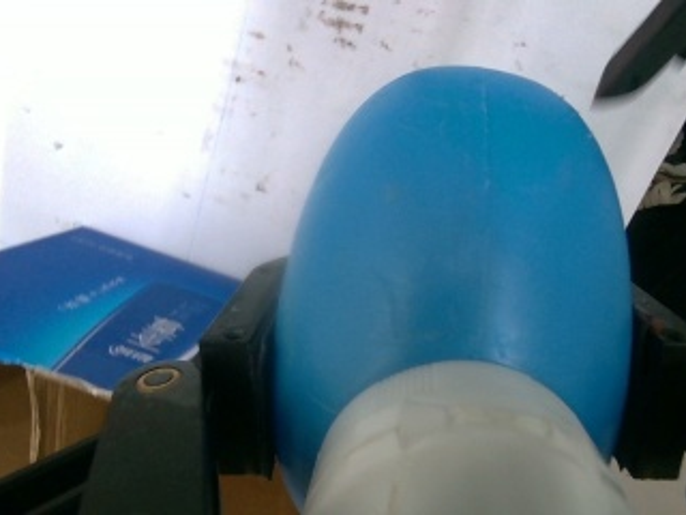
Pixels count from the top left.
How much extra depth does pixel column 50, row 41 have over pixel column 301, row 355? In centimeters, please. A rough figure will do. -> 27
How much extra depth does pixel column 127, row 99 have over pixel column 204, row 363? In centimeters, please. A rough figure will do. -> 27
How much extra depth does pixel column 528, row 41 have over pixel column 241, row 370? In centimeters, please. A rough figure will do. -> 22
Is pixel column 35, row 247 less than 80cm from the camera? Write 1 for yes and 0 for no. -> 1
What distance is there between pixel column 528, row 41 and pixel column 127, row 99? In centimeters, please. A rough figure will do. -> 28
I need the actual distance from pixel column 301, row 355 to pixel column 241, row 370, not the on-screen one. In centimeters, please. A rough figure will do. -> 1
